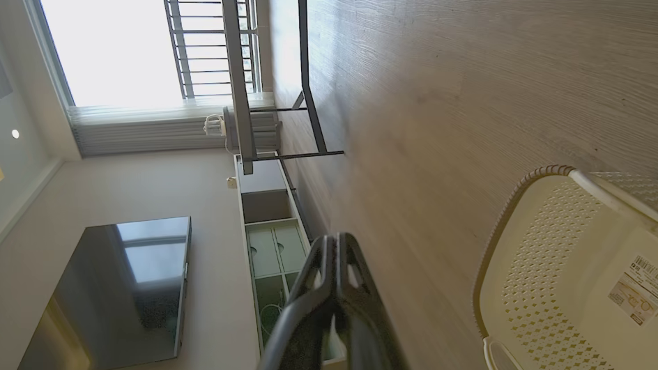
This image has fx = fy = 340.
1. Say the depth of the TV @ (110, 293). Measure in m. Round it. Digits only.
1.9
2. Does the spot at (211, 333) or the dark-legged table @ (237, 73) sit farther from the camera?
spot at (211, 333)
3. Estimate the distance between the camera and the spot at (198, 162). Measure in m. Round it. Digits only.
3.5
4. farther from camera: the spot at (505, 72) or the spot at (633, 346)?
spot at (505, 72)
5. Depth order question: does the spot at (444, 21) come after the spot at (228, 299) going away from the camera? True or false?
false
